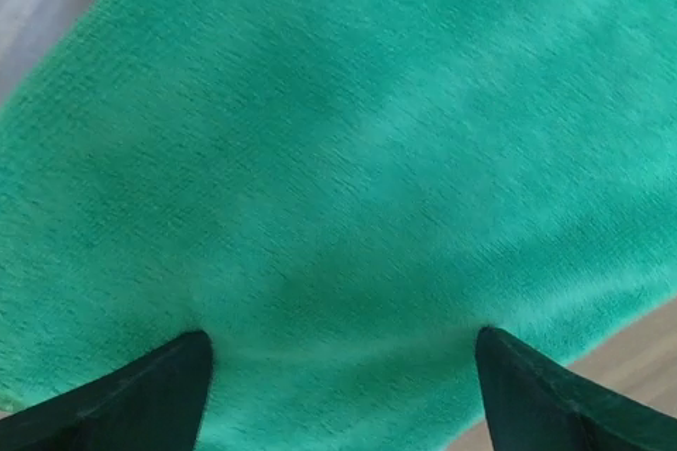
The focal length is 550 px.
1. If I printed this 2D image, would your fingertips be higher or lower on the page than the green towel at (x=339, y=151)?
lower
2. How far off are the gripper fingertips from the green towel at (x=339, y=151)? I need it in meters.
0.053 m
